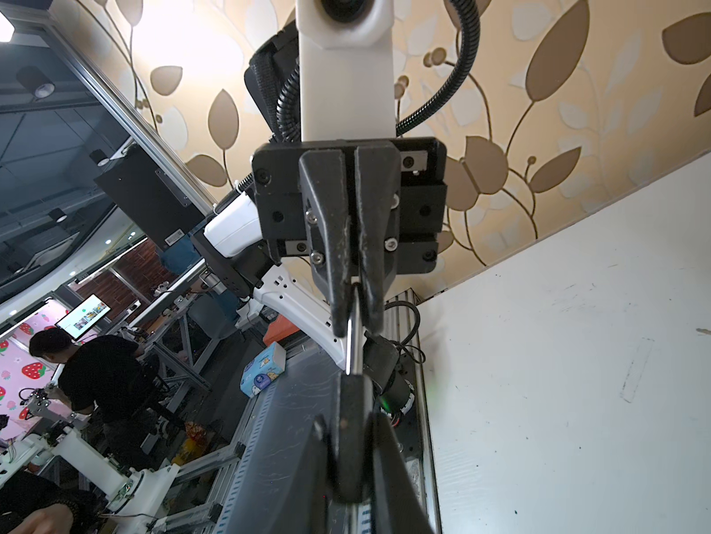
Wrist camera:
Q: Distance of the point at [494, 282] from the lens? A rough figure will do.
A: approximately 65 cm
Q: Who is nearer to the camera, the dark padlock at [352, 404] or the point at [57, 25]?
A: the dark padlock at [352, 404]
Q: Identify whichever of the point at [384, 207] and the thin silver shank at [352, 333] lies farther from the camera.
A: the point at [384, 207]
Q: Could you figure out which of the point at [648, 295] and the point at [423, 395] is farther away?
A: the point at [423, 395]
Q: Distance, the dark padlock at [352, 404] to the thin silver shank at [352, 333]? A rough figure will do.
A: approximately 2 cm
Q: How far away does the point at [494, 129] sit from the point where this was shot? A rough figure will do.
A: approximately 62 cm
